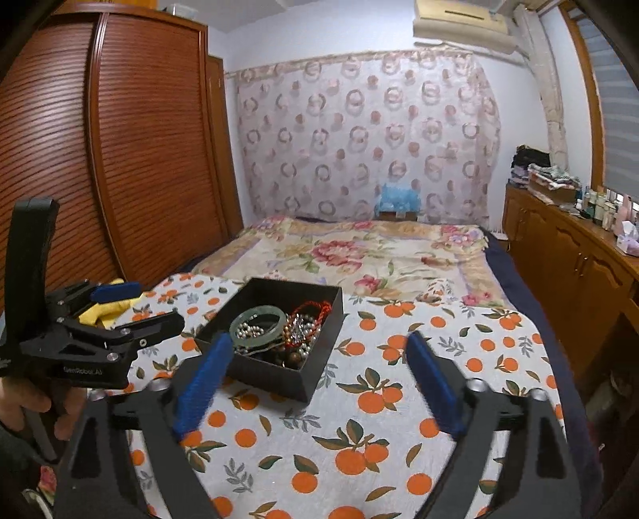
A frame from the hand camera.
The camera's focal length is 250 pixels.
**Say which is nearer to the lens: the surface at x=366, y=337 or the surface at x=458, y=139.**
the surface at x=366, y=337

**With the surface at x=212, y=458 as zero, what's the depth of the surface at x=243, y=92 (centimeters)? No need to be exact.**
162 centimeters

**How much further from the camera does the surface at x=213, y=81 appear to be than the surface at x=496, y=354 (centimeters)? No need to be exact.**
133 centimeters

**What depth would a depth sensor at the camera report for the surface at x=417, y=143 (centimeters)? No need to be exact.**
168 centimeters

**how far is it the surface at x=458, y=139 to the surface at x=496, y=354
In centimeters, please. No need to be exact.**
194 centimeters

